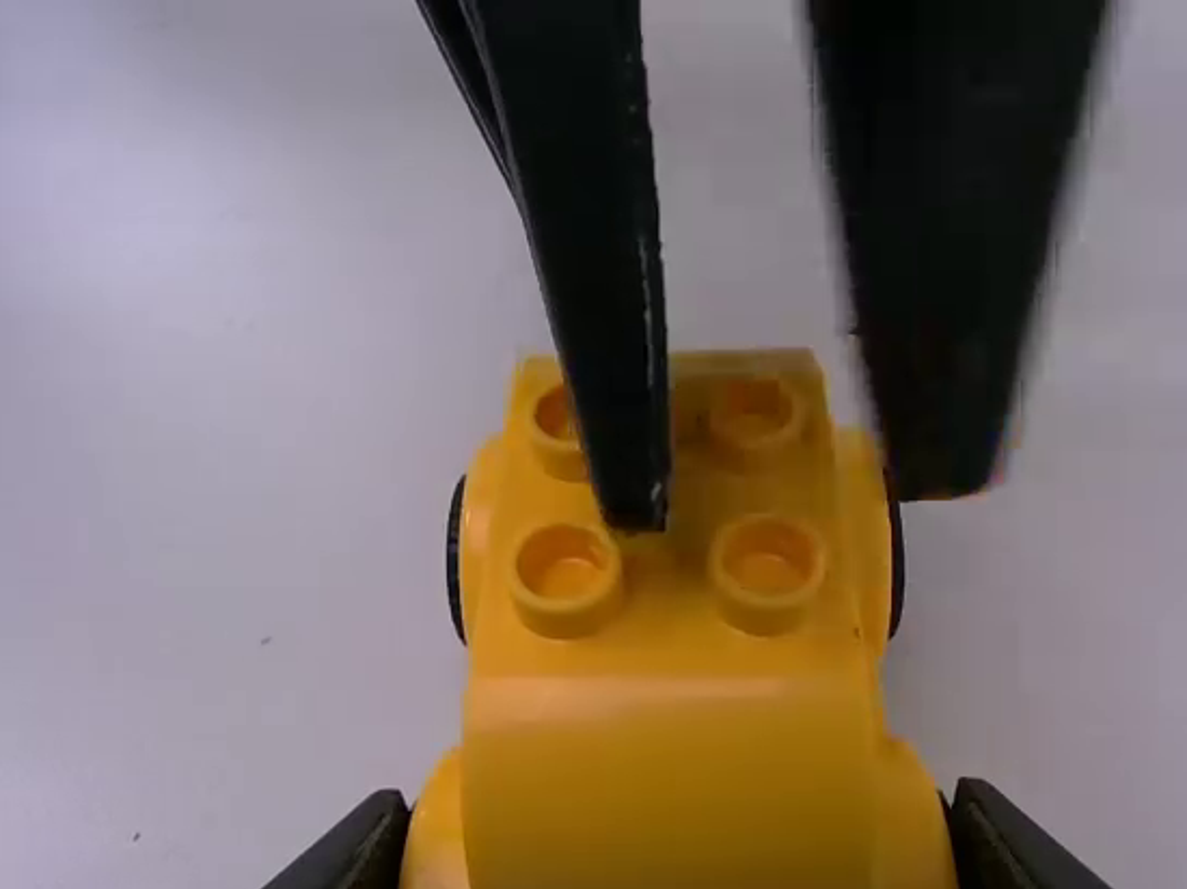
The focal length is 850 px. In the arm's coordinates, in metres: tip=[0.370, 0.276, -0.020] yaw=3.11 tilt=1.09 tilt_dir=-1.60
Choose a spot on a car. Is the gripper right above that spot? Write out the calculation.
Car: at (670, 780)
Where the gripper would land: (684, 838)
Gap right in the image ~ -0.001 m
Gap up in the image ~ -0.003 m
Image right, in the arm's axes = (cos(yaw), sin(yaw)) = (cos(3.11), sin(3.11)) = (-1.000, 0.032)
Image up, in the arm's axes = (-sin(yaw), cos(yaw)) = (-0.032, -1.000)
Move = gap right * image right + gap up * image up = -0.001 * (-1.000, 0.032) + (-0.003) * (-0.032, -1.000) = (0.001, 0.003) m
Target = tip + move = (0.370, 0.276) + (0.001, 0.003) = (0.371, 0.279) m
Distance to move = sqrt(0.001**2 + 0.003**2) = 0.003 m
Lined up (within 0.02 m)? 0.003 < 0.02, so yes
